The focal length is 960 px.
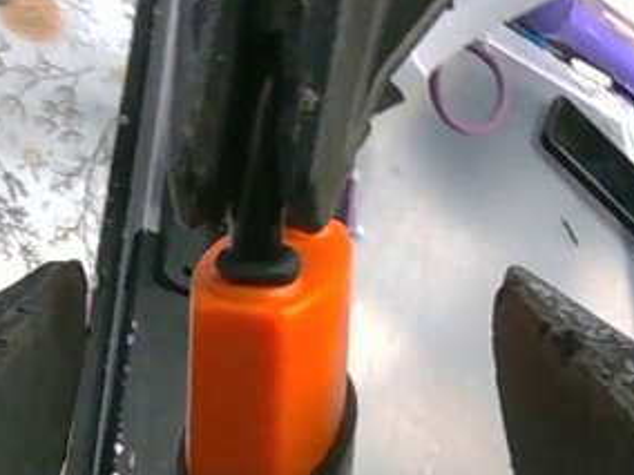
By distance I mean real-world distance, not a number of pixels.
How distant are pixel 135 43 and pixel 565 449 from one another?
0.522 m

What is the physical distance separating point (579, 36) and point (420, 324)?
1.415 feet

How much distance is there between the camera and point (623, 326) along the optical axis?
0.805m

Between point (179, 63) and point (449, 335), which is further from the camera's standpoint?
point (449, 335)

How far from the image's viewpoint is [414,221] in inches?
27.14

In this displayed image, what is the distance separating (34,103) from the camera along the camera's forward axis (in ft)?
1.718

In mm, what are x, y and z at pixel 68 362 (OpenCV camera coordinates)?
(-36, 18, 138)

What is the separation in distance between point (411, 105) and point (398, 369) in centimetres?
22.9

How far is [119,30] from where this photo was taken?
1.932ft

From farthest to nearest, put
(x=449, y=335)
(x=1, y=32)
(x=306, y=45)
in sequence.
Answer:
(x=449, y=335) > (x=1, y=32) > (x=306, y=45)

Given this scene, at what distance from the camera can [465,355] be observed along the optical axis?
2.173 ft

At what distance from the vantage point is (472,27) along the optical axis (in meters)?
0.486

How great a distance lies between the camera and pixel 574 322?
11.6 centimetres

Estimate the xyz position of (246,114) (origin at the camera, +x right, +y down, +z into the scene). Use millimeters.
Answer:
(-8, -14, 112)

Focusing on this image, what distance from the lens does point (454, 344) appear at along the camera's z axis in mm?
658

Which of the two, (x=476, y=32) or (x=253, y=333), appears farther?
(x=476, y=32)

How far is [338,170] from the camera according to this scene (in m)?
0.119

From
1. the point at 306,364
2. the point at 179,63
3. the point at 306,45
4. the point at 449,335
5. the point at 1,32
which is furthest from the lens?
the point at 449,335

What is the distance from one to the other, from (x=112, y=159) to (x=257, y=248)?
0.438m

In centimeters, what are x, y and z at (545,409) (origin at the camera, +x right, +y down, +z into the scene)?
(2.8, 2.1, 11.9)

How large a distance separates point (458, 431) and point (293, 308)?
0.523 metres

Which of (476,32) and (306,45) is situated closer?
(306,45)

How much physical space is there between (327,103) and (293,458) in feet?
0.170
